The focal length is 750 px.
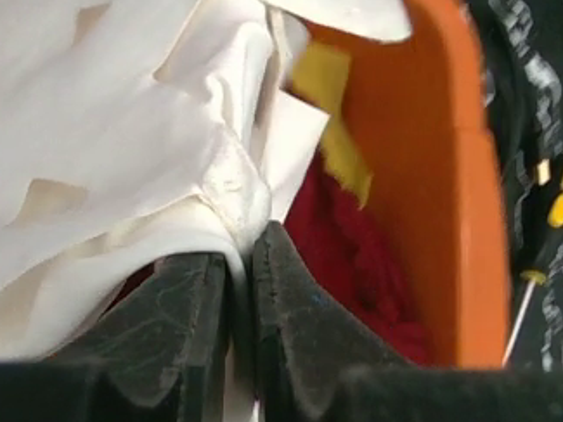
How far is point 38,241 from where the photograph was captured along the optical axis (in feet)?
0.422

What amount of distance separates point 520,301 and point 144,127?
36.3 cm

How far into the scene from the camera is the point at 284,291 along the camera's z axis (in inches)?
4.07

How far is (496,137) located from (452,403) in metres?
0.448

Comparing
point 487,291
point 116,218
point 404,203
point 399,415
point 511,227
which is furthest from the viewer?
point 511,227

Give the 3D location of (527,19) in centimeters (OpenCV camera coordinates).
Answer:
(15.9, -12.4, 48.1)

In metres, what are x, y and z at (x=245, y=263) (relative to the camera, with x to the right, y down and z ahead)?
(-0.006, 0.008, 0.125)

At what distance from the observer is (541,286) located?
468 mm

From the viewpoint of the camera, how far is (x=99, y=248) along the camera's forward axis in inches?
5.06

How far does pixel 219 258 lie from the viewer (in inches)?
4.69

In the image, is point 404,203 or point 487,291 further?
point 404,203

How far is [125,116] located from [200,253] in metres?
0.041

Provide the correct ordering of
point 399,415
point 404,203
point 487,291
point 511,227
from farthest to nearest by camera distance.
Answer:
point 511,227 → point 404,203 → point 487,291 → point 399,415

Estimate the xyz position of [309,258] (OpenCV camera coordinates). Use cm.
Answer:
(1.1, 1.9, 31.3)

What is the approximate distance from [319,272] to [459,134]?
0.082m

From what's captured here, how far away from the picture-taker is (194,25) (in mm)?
156

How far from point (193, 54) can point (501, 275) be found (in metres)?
0.204

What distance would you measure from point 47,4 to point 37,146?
0.044 meters

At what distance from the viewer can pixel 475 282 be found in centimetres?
30.8

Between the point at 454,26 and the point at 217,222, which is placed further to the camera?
the point at 454,26

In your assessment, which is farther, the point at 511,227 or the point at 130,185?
the point at 511,227

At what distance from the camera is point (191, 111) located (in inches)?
5.48

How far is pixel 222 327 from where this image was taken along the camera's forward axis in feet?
0.343
